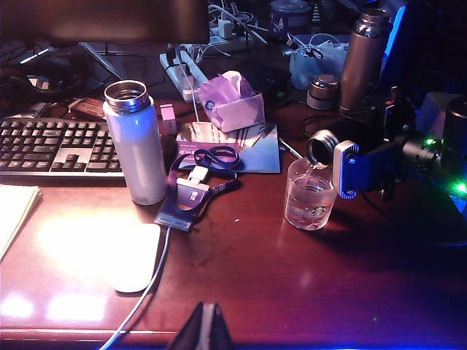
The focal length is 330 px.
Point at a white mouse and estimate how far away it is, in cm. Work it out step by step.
Pixel: (135, 249)
Edge pixels: (112, 254), (155, 260)
Apparent span = √((155 - 112)² + (260 - 254)²) = 43 px
Actual span ≈ 6.5 cm
Depth = focal length · actual span / apparent span = 330 · 6.5 / 43 = 49.9 cm
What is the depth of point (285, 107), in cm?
78.8
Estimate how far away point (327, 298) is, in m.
0.45
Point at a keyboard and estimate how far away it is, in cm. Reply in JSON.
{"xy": [51, 147], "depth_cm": 61.4}
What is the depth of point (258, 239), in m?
0.52
